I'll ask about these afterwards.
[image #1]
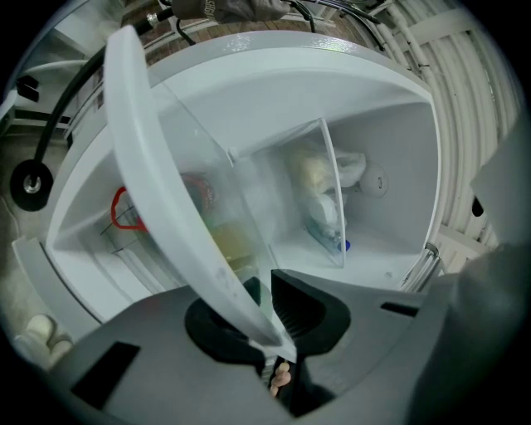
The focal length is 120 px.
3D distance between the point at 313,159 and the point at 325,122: 14.2 cm
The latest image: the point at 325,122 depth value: 19.7 cm
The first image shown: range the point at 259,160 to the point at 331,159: 29.3 cm
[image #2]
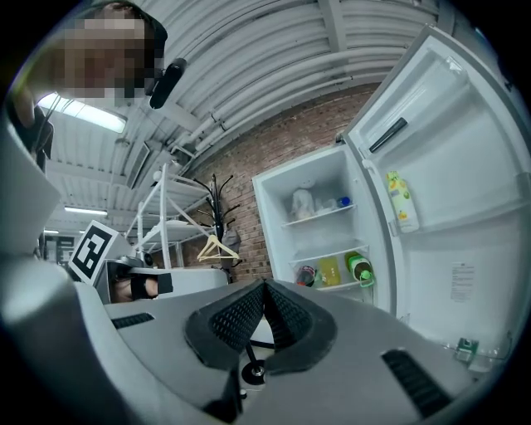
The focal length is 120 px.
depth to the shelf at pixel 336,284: 55.4 cm
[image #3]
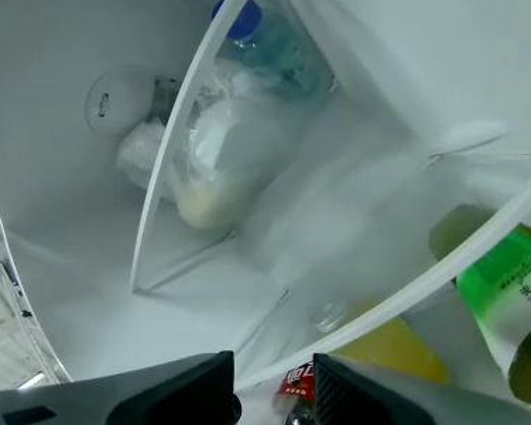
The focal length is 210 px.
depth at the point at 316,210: 40.6 cm
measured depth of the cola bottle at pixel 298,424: 19.0 cm
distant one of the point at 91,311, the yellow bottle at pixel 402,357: The point at 91,311
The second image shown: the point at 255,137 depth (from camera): 133.6 cm
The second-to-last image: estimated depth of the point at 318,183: 73.7 cm
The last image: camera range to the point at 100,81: 23.9 cm
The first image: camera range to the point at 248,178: 46.9 cm
